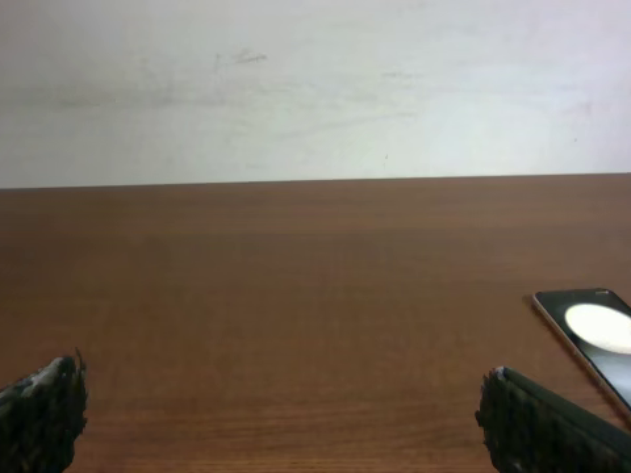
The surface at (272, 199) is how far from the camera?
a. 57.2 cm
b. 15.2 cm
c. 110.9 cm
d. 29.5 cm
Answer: a
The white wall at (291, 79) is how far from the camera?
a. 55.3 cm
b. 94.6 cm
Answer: a
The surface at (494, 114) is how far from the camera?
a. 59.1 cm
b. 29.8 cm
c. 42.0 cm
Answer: a
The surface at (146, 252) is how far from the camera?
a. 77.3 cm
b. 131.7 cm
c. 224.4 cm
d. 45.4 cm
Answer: d
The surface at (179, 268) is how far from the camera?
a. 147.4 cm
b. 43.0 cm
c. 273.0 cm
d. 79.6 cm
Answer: b
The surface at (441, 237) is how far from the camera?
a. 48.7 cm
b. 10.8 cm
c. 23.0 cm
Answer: a
